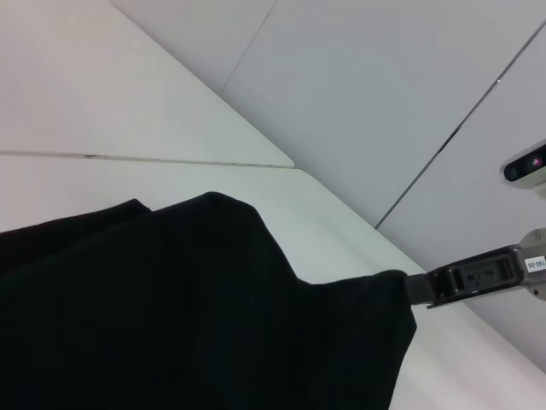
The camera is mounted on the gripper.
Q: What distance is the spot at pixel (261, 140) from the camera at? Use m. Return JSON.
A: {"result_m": 0.854}
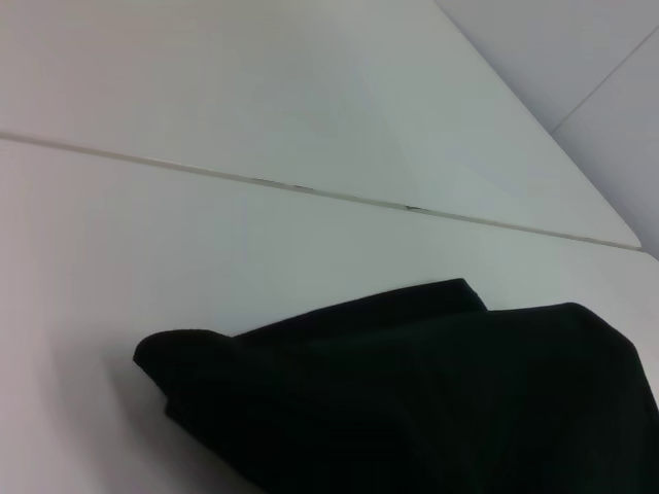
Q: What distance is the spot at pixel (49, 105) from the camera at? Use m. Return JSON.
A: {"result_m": 0.295}
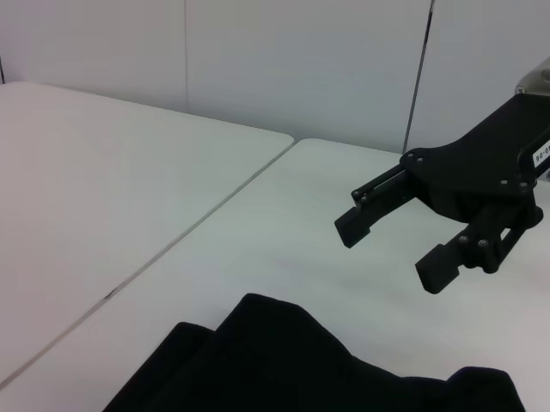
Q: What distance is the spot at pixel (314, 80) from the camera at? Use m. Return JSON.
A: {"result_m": 0.809}
